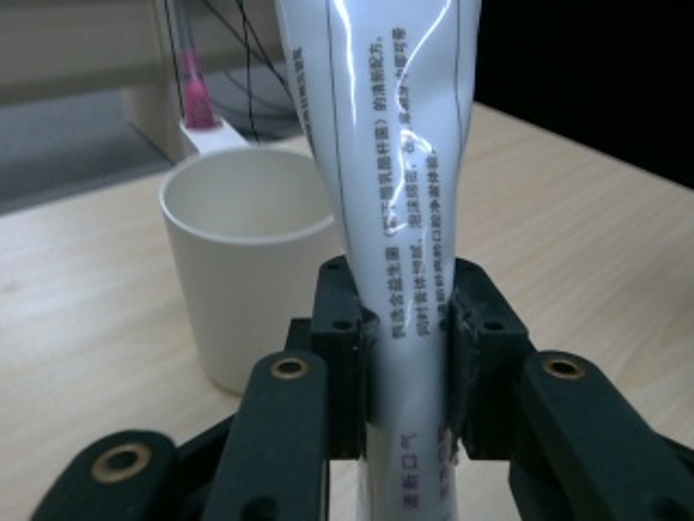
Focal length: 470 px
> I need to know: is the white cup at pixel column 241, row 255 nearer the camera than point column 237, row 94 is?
Yes
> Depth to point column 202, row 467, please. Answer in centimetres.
Approximately 6.6 centimetres
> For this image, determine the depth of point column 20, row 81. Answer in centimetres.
Approximately 121.9 centimetres
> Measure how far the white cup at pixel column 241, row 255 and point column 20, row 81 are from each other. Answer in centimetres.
Approximately 140.1 centimetres
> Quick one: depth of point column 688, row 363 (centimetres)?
Approximately 25.8 centimetres
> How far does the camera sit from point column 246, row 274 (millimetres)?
Approximately 173 millimetres
